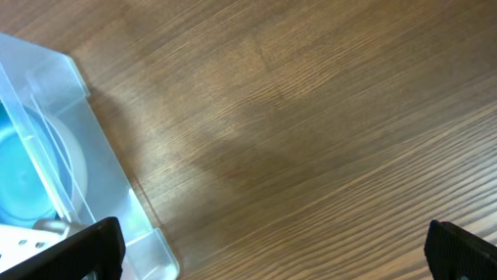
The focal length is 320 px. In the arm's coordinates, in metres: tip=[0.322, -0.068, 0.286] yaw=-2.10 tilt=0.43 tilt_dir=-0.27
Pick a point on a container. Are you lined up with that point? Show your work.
Container: pixel (25, 75)
Spot straight below the gripper: (313, 143)
Error right in the image ≈ -0.300 m
Error up in the image ≈ 0.075 m
Image right, in the arm's axes = (cos(yaw), sin(yaw)) = (cos(-2.10), sin(-2.10)) = (-0.505, -0.863)
Image up, in the arm's axes = (-sin(yaw), cos(yaw)) = (0.863, -0.505)
Move = error right · image right + error up · image up = -0.300 · (-0.505, -0.863) + 0.075 · (0.863, -0.505) = (0.216, 0.221) m
Goal = tip + move = (0.322, -0.068) + (0.216, 0.221) = (0.538, 0.153) m
Length of the move = √(0.216² + 0.221²) = 0.309 m
Lined up (within 0.02 m)? 0.309 ≥ 0.02, so no
